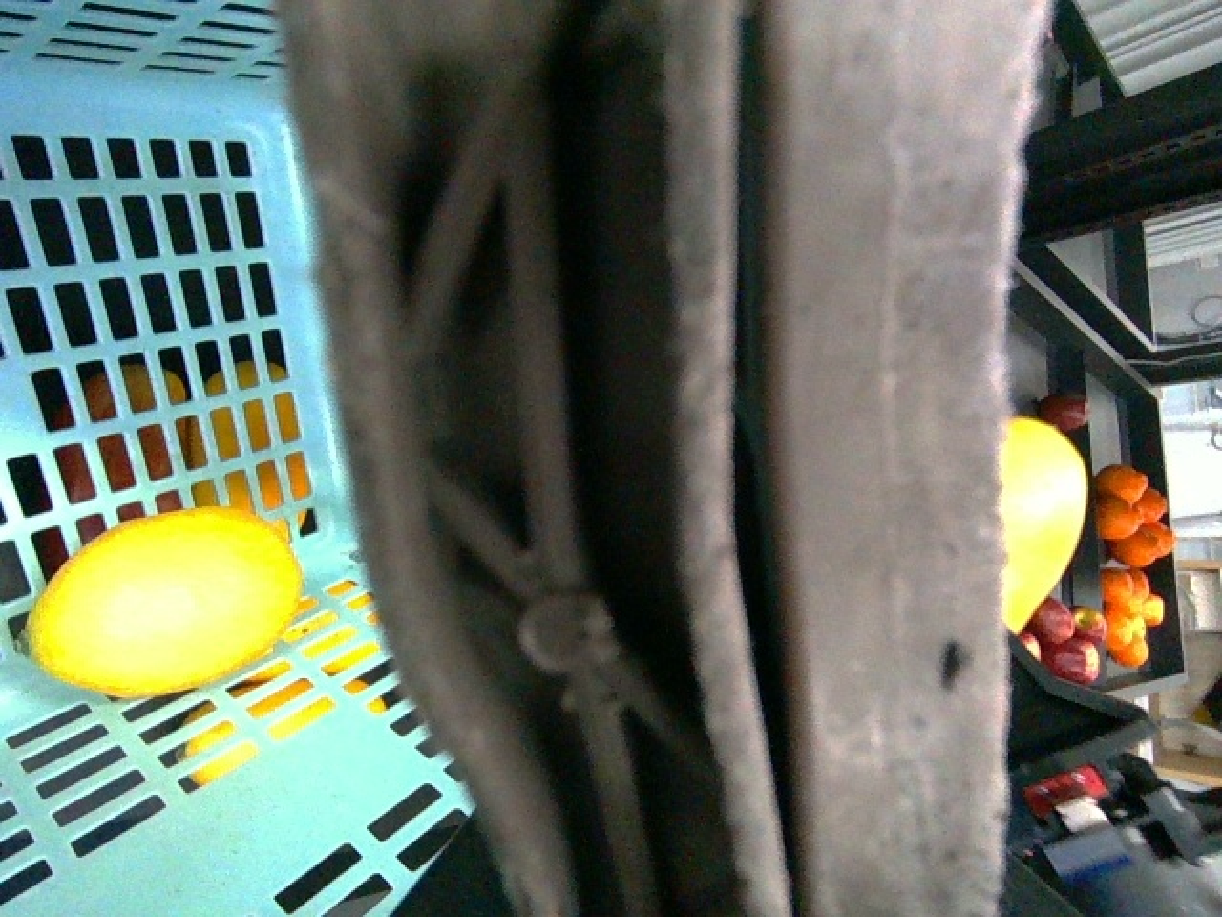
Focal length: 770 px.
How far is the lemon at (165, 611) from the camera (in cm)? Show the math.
Physical span ≈ 6.0 cm
Endpoints: (145, 516), (182, 690)
Span in pixels = √((182 - 145)² + (690 - 516)²) = 178 px
Depth = focal length × physical span / span in pixels = 770 × 6.0 / 178 = 26.0 cm
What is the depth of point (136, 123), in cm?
25.8
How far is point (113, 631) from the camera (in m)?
0.24
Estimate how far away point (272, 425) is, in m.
0.31
